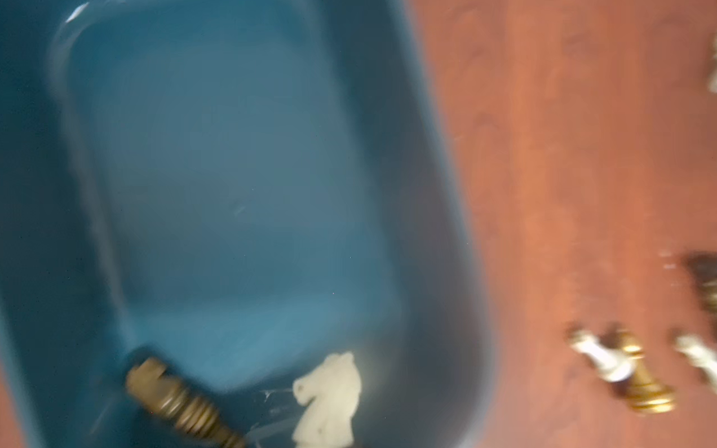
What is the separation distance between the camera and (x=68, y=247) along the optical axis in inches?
5.95

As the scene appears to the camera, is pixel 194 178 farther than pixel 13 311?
Yes

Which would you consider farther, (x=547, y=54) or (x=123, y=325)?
(x=547, y=54)

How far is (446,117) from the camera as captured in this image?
22.5 centimetres

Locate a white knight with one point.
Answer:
(326, 406)

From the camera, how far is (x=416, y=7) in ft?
0.736

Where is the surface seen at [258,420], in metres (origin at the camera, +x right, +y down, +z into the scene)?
(-0.051, 0.092, 0.181)

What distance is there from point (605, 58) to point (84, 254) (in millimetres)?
309

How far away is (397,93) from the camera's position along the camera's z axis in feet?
0.534

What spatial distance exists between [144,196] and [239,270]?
0.057 metres

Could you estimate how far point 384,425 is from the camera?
174 mm

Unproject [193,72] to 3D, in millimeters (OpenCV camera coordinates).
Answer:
(-84, -71, 187)

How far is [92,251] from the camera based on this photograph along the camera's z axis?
0.164 m

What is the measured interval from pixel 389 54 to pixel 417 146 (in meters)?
0.037

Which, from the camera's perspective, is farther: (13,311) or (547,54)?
(547,54)

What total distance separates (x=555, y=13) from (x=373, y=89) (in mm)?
143

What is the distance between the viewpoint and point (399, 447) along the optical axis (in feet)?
0.514

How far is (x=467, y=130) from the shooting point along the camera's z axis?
0.227m
